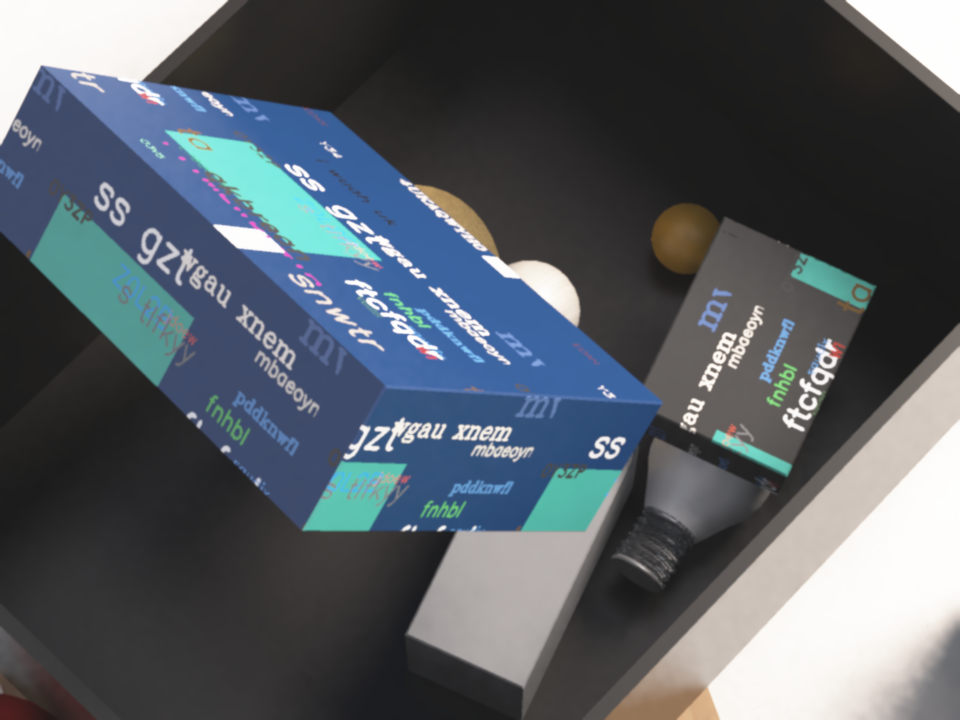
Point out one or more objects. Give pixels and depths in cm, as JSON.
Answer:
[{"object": "box", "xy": [314, 311], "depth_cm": 104.8}]

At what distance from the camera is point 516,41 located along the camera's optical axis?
4.607 ft

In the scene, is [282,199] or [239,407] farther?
[282,199]

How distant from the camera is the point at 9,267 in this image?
4.022 feet

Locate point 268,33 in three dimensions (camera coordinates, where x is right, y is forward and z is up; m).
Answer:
(-0.085, 1.267, 0.131)

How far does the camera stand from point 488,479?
1.098 m

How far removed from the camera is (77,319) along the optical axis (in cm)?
132.4

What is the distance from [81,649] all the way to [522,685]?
19.4 centimetres

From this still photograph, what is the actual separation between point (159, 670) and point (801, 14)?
377 mm

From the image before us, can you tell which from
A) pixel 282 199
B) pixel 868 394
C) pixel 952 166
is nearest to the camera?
pixel 282 199

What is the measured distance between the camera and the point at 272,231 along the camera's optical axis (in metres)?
1.096

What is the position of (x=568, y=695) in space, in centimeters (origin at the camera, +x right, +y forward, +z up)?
(3.7, 130.5, -13.9)

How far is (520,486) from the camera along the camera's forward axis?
3.658 feet

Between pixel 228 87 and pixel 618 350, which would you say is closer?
pixel 228 87

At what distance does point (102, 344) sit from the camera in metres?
1.356

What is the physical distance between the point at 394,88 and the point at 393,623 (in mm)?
244

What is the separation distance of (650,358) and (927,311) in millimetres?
122

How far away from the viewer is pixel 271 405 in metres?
1.052
